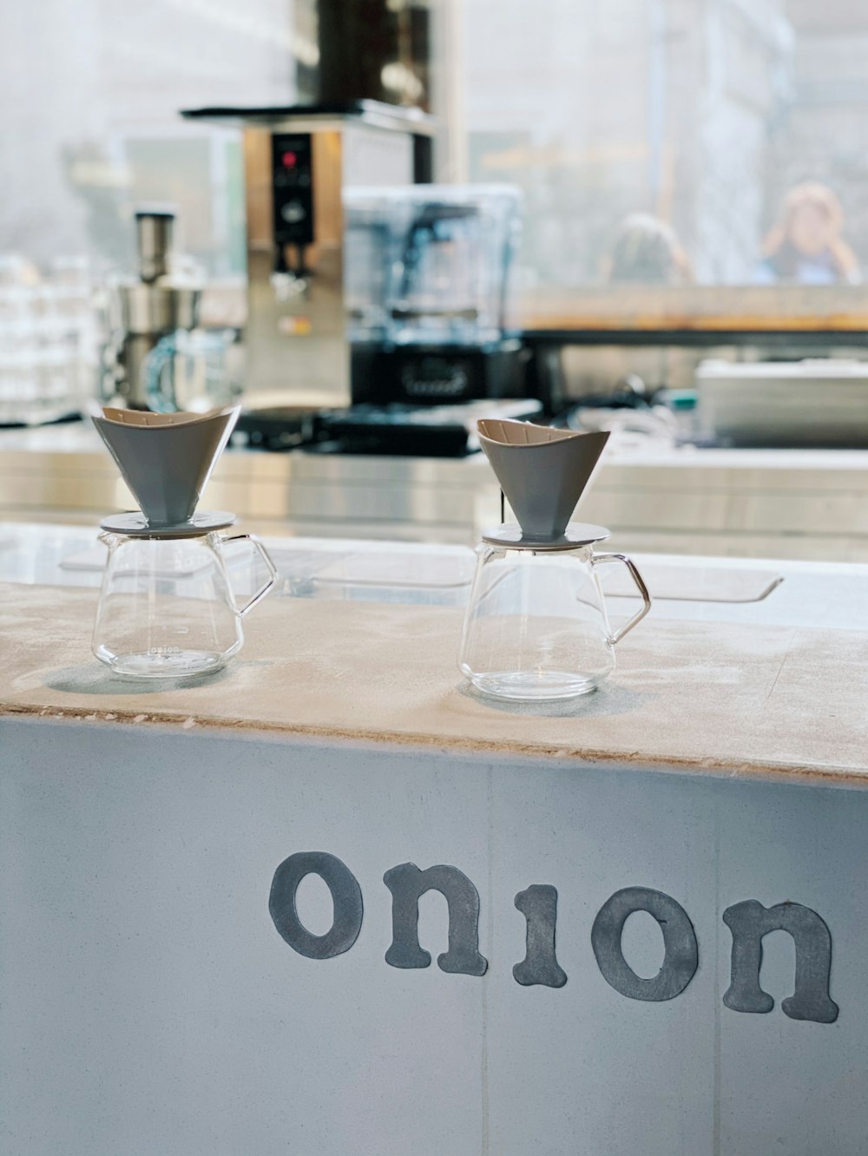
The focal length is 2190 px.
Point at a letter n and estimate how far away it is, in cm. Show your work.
Pixel: (805, 960)
Endpoints: (739, 903), (825, 1022)
Apparent size = √((825 − 739)² + (1022 − 903)²) = 147 px
True size ≈ 10.6 cm
Depth = focal length × true size ÷ apparent size = 2190 × 10.6 ÷ 147 = 157.9 cm
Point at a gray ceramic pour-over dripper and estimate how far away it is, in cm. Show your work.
Pixel: (166, 456)
Endpoints: (108, 451), (216, 459)
Apparent size = √((216 − 108)² + (459 − 451)²) = 108 px
True size ≈ 8.3 cm
Depth = focal length × true size ÷ apparent size = 2190 × 8.3 ÷ 108 = 168.3 cm
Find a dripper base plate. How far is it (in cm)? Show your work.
Pixel: (174, 531)
Endpoints: (101, 526), (233, 522)
Apparent size = √((233 − 101)² + (526 − 522)²) = 132 px
True size ≈ 10.3 cm
Depth = focal length × true size ÷ apparent size = 2190 × 10.3 ÷ 132 = 170.9 cm
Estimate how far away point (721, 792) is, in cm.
159.8
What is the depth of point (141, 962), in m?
1.745
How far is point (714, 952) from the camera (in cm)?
160.9
